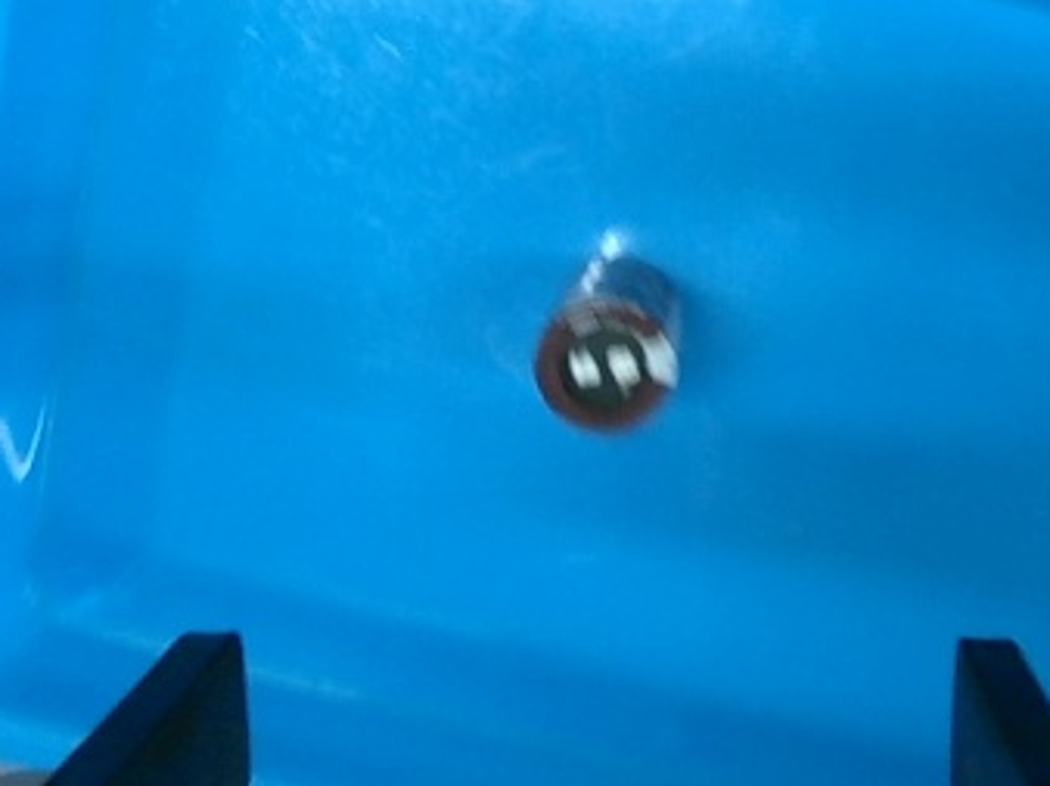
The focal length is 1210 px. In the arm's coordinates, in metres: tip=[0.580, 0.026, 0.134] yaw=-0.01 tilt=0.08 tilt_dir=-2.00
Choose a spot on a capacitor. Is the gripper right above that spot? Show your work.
Capacitor: pixel (607, 349)
Spot straight below the gripper: (653, 408)
Error right in the image ≈ -0.007 m
Error up in the image ≈ 0.026 m
Image right, in the arm's axes = (cos(yaw), sin(yaw)) = (cos(-0.01), sin(-0.01)) = (1.000, -0.010)
Image up, in the arm's axes = (-sin(yaw), cos(yaw)) = (0.010, 1.000)
Move = error right * image right + error up * image up = -0.007 * (1.000, -0.010) + 0.026 * (0.010, 1.000) = (-0.007, 0.026) m
Goal = tip + move = (0.580, 0.026) + (-0.007, 0.026) = (0.573, 0.052) m
Distance to move = sqrt((-0.007)^2 + 0.026^2) = 0.027 m
Lined up (within 0.02 m)? 0.027 >= 0.02, so no
